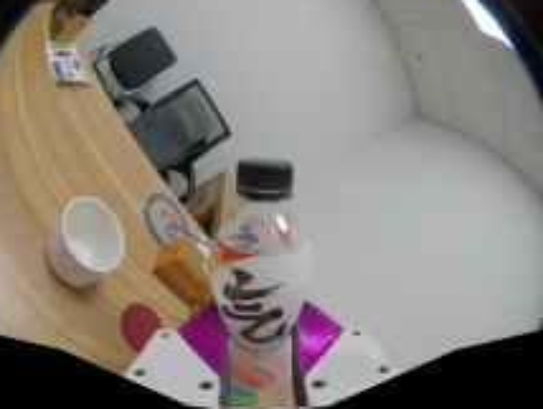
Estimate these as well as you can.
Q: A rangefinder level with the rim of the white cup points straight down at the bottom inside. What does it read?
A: approximately 78 millimetres
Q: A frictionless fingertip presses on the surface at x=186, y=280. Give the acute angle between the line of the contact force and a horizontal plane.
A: approximately 3 deg
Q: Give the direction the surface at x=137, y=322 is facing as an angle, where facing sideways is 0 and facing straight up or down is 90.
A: approximately 87 deg
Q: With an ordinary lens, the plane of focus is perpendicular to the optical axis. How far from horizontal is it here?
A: approximately 84 deg
